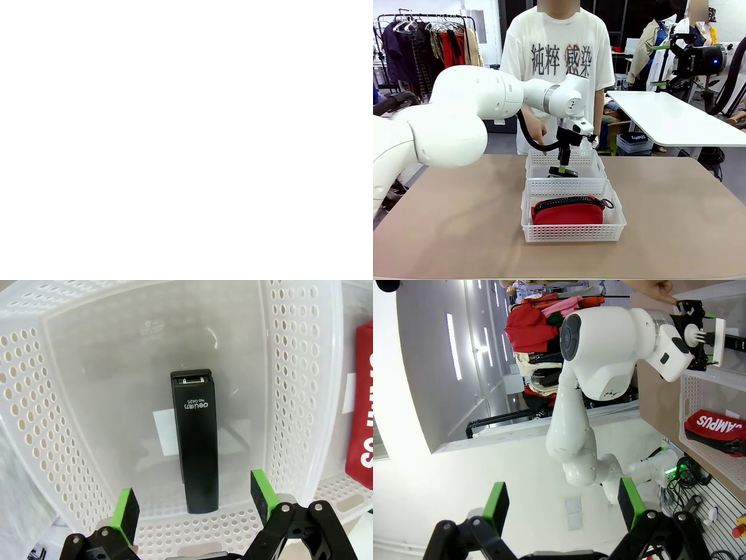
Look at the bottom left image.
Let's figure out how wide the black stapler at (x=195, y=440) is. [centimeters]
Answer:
About 2.8 cm.
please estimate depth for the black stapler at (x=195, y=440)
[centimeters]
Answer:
Depth: 15.2 cm.
